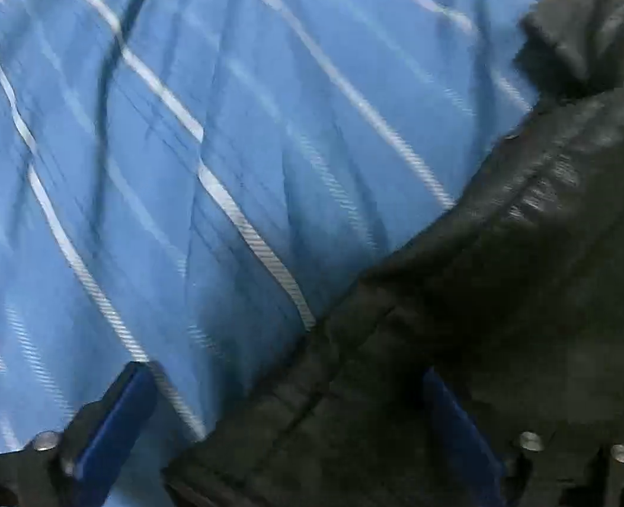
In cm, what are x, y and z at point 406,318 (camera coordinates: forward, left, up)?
(10.4, -2.8, -1.9)

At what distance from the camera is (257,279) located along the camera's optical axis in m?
0.110

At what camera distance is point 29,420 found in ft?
0.327

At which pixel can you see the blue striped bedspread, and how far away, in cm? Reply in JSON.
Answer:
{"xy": [163, 127], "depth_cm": 11.8}

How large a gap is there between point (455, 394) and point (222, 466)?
71 millimetres

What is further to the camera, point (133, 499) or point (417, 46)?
point (417, 46)

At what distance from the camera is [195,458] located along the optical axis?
96 millimetres

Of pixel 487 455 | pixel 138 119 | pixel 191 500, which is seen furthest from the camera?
pixel 138 119

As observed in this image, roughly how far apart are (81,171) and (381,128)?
111mm

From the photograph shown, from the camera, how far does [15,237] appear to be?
111 millimetres

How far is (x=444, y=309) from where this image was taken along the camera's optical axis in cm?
10.4

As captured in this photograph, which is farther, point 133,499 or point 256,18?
point 256,18

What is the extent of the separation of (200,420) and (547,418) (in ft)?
0.387

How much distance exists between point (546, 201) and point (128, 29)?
18.4 cm

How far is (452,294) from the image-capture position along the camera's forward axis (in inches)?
4.09

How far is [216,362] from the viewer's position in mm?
105

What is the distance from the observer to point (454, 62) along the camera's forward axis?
0.408ft

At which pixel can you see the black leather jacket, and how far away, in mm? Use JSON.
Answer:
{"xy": [548, 275], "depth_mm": 104}

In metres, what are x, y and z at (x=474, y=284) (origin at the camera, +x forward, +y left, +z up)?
(0.103, -0.050, -0.009)
